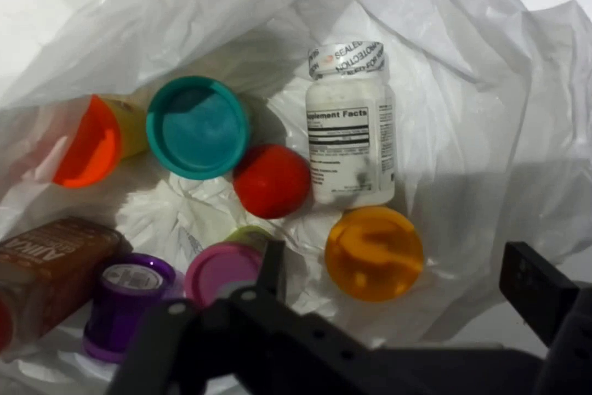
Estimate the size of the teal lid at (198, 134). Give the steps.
Real size: about 5.0 cm
Endpoints: (182, 77), (211, 178)
Size in the image = sqrt((211 - 182)^2 + (178 - 77)^2) = 105 px
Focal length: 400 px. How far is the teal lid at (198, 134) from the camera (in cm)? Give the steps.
Depth = focal length * real size / size in the image = 400 * 5.0 / 105 = 19.0 cm
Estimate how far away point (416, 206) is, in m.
0.24
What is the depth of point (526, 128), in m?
0.22
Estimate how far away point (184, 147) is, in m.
0.20
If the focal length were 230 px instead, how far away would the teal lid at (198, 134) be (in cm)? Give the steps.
Depth = focal length * real size / size in the image = 230 * 5.0 / 105 = 11.0 cm
